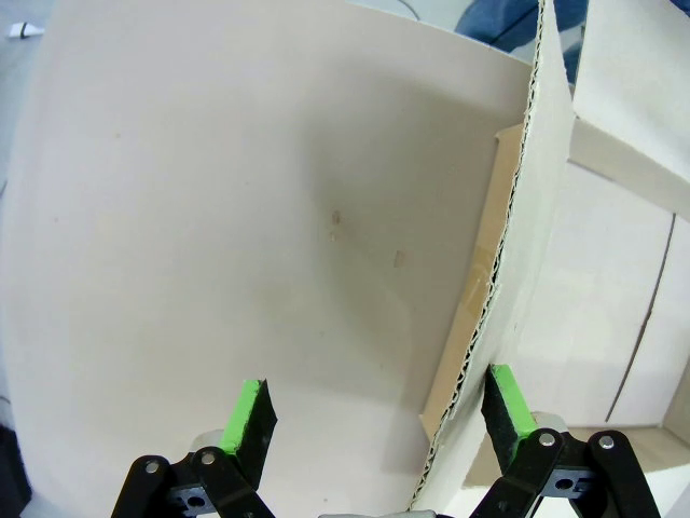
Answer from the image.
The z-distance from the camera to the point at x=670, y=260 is 12.5 in.
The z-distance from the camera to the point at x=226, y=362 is 12.2 in.
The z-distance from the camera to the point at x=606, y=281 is 12.5 in.
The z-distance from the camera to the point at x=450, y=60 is 10.8 in.
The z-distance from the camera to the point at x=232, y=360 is 12.2 in.
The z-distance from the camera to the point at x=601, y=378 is 13.2 in.
